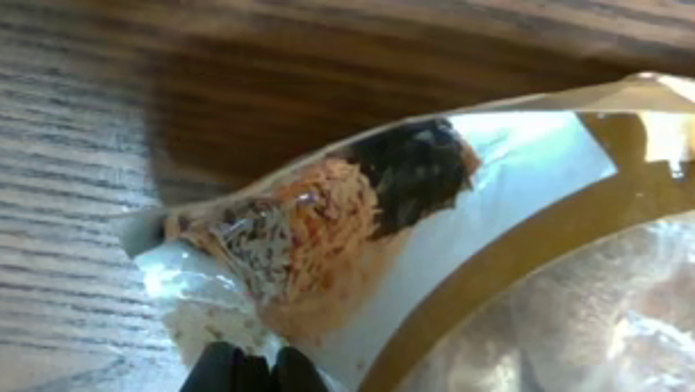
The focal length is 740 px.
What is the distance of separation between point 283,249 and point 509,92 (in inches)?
1.50

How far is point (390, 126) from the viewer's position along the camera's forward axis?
10.3 cm

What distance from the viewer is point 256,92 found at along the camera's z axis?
100 millimetres

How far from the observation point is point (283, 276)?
0.329ft

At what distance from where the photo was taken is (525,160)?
105 millimetres

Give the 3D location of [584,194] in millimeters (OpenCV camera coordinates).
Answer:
(33, 0, 108)

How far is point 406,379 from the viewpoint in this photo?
11.2cm

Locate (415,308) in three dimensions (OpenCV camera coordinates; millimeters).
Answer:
(9, 16, 109)

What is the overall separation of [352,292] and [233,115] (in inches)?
1.16

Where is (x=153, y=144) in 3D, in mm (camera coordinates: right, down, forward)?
(-27, -7, 102)

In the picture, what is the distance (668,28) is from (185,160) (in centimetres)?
6.8

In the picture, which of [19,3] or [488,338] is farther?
[488,338]

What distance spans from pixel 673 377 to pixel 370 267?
58 mm

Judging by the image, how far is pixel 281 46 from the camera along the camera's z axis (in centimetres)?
9.6

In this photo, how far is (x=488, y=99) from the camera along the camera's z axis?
4.15 inches

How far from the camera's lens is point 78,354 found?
0.406 ft

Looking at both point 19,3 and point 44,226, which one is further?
point 44,226

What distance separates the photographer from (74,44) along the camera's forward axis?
0.301 feet

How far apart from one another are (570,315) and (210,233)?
0.185ft

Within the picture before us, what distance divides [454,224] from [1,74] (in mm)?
65
